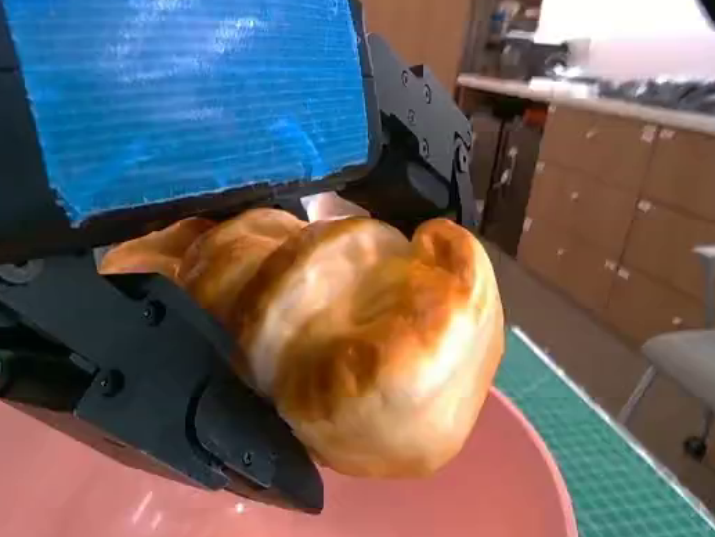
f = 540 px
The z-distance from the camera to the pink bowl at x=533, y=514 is 0.2 m.
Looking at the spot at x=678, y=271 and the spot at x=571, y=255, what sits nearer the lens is the spot at x=678, y=271.
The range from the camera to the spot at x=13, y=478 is 0.2 m.
